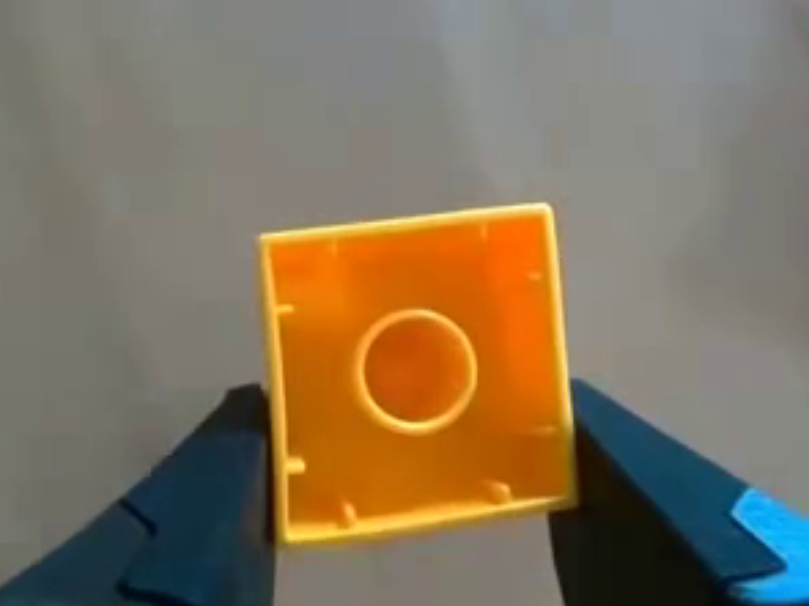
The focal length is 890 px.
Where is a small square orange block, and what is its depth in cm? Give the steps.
Position in the image: (418, 371)
Endpoints: (405, 219), (428, 528)
Size in the image = √((428 - 405)² + (528 - 219)²) = 310 px
True size ≈ 3.1 cm
Depth = focal length × true size / size in the image = 890 × 3.1 / 310 = 8.9 cm
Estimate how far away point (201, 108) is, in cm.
14.5
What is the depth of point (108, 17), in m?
0.15
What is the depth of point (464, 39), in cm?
14.5
